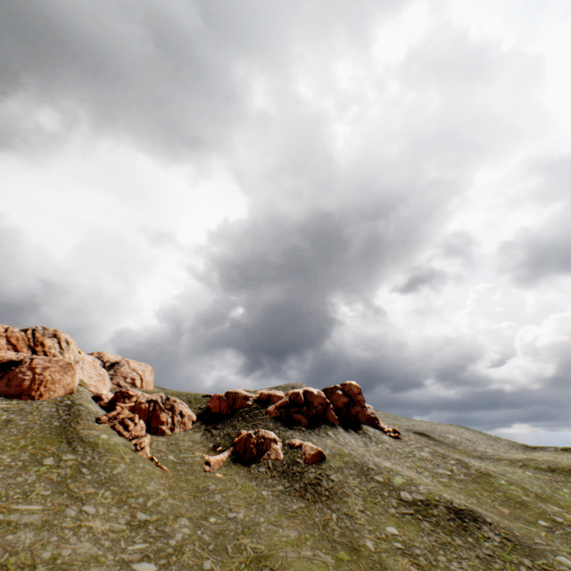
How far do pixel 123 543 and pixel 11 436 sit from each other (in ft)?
54.2

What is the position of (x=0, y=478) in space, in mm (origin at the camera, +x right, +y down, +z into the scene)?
(-22028, 14927, 22062)

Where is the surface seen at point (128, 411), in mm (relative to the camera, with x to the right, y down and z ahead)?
(-20361, 16416, 37125)

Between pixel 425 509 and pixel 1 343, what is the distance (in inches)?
2784

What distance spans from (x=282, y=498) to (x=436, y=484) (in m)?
20.3

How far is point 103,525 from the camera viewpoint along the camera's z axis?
21203 millimetres

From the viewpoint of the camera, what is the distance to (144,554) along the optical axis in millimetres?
20047

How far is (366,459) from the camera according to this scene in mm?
37250

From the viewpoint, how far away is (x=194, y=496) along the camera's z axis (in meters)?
27.8

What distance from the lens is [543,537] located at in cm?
2792

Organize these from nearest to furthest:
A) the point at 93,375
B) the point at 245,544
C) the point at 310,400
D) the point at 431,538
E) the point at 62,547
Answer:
the point at 62,547 < the point at 245,544 < the point at 431,538 < the point at 310,400 < the point at 93,375

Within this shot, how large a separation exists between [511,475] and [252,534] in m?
41.6

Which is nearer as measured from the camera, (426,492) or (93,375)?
(426,492)

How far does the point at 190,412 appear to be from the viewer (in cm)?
4662

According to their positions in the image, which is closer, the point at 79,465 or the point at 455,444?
the point at 79,465

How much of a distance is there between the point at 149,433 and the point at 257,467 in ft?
54.8

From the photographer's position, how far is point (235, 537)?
2306cm

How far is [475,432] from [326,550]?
7587 cm

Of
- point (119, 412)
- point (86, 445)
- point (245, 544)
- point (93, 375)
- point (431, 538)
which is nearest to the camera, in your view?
point (245, 544)

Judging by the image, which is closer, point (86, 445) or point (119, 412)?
point (86, 445)

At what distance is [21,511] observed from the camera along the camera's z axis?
1994 cm

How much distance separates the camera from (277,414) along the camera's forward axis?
44.5 metres

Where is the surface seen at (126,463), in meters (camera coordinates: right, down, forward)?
(-16.04, 17.92, 28.75)
